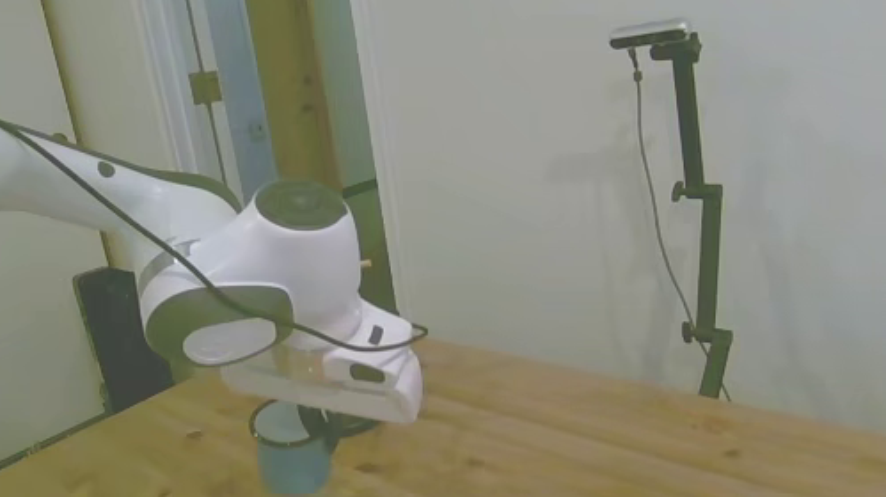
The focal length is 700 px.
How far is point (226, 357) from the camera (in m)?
0.54
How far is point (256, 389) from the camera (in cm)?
68.7
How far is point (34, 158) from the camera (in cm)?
49.8
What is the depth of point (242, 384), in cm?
68.7
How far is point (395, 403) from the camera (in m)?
0.65
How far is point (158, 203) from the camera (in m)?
0.58
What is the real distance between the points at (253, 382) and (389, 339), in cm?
15.5
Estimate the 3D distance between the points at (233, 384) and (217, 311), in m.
0.21
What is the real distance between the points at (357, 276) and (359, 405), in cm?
15.8
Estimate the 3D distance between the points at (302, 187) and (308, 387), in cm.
21.9
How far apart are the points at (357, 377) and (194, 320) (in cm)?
16.4
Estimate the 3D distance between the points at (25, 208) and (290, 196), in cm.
19.7
